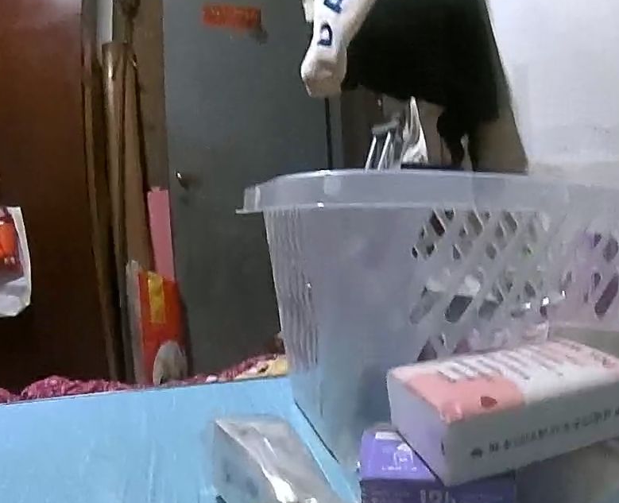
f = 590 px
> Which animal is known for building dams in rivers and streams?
Beavers are known for building dams in rivers and streams.
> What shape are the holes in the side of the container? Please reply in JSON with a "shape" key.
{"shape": "diamond"}
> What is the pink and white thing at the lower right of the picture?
A small box
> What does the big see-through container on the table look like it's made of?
Clear plastic
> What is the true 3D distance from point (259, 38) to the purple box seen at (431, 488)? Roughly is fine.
About 9 feet
